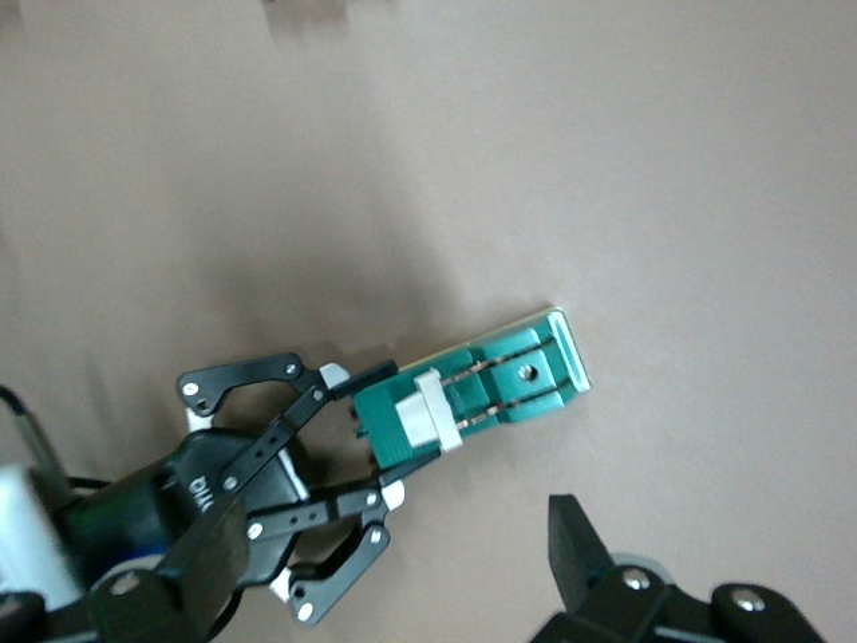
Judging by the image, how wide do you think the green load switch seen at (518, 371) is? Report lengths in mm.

44 millimeters

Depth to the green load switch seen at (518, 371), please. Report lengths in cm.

25.1 centimeters

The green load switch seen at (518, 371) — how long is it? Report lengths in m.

0.123 meters

